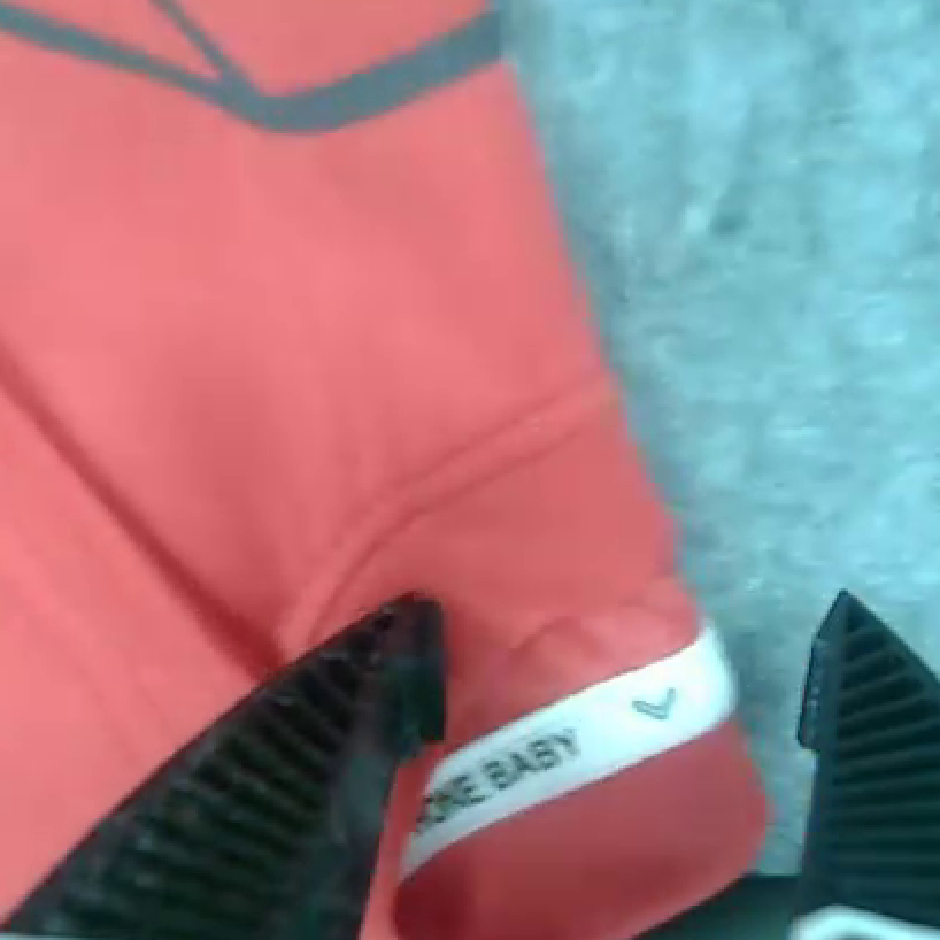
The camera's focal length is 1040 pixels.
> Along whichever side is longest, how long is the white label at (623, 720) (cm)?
Somewhere around 4.4 cm.
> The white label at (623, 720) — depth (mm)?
About 127 mm.
